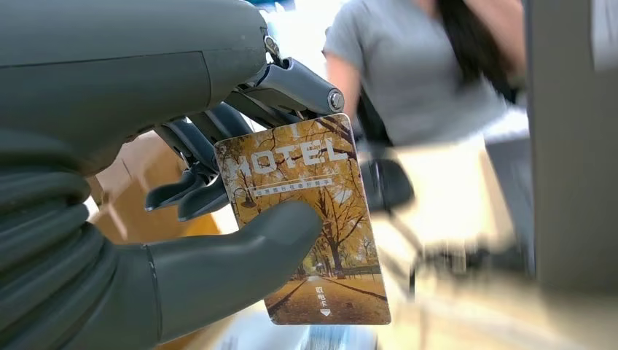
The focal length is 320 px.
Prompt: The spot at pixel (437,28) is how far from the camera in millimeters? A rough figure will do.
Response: 684 mm

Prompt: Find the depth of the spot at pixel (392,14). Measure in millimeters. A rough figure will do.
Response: 689 mm

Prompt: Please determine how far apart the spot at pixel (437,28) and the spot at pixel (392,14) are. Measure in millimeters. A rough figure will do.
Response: 103 mm

